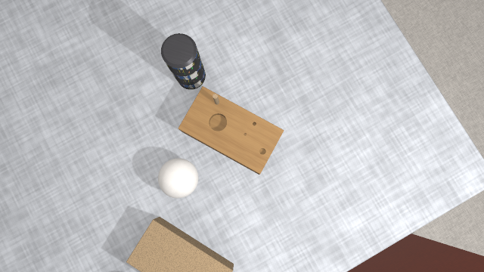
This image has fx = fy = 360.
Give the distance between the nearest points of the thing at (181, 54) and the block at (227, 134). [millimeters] 14 millimetres.
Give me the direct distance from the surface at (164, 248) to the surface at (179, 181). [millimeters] 109 millimetres.
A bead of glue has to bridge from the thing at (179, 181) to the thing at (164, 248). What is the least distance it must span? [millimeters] 43 millimetres.
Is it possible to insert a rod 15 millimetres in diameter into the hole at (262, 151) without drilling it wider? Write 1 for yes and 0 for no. 0
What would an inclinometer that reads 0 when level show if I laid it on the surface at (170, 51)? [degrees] 0 degrees.
